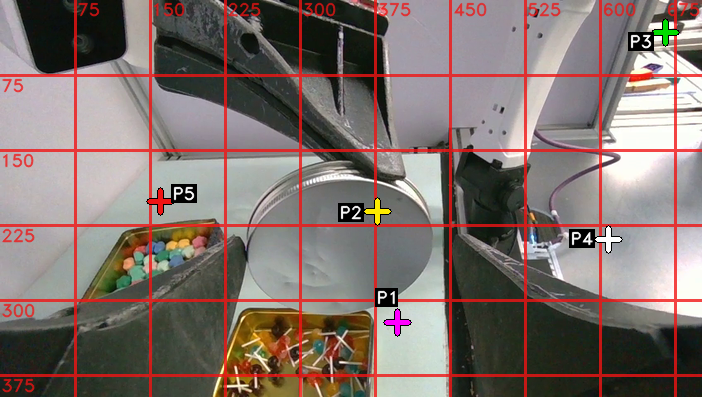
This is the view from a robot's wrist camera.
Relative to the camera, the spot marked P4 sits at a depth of 51.7 centimeters.
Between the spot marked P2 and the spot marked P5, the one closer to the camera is the spot marked P2.
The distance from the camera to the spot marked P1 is 47.1 centimeters.
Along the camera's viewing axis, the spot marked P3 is 101.0 centimeters out.
